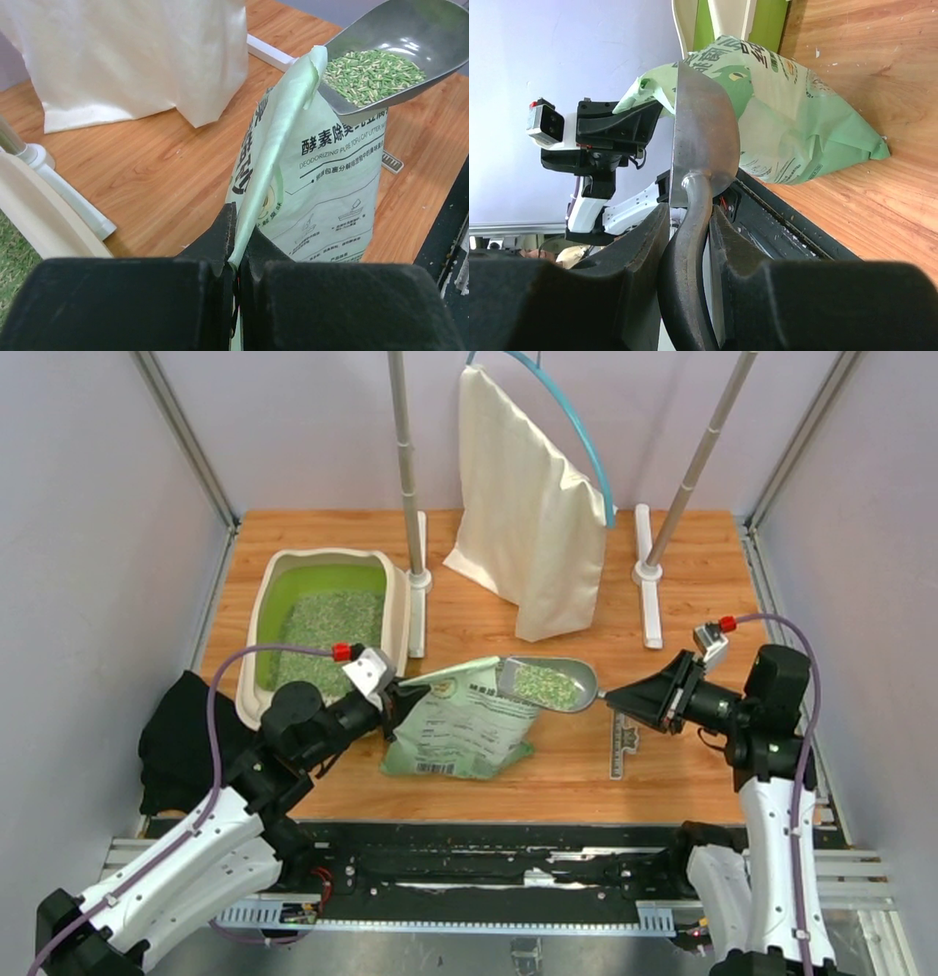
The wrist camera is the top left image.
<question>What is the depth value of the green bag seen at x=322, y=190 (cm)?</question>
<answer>The green bag seen at x=322, y=190 sits about 20.9 centimeters away.</answer>
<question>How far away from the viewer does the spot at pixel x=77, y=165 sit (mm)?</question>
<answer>Roughly 431 millimeters.</answer>
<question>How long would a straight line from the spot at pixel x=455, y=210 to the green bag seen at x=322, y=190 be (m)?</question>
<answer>About 0.336 meters, straight-line.</answer>
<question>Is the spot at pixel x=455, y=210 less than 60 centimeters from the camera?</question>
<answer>Yes</answer>
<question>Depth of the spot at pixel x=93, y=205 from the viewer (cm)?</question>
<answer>39.2 centimeters, roughly.</answer>
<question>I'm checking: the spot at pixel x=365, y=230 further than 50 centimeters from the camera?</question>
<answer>No</answer>
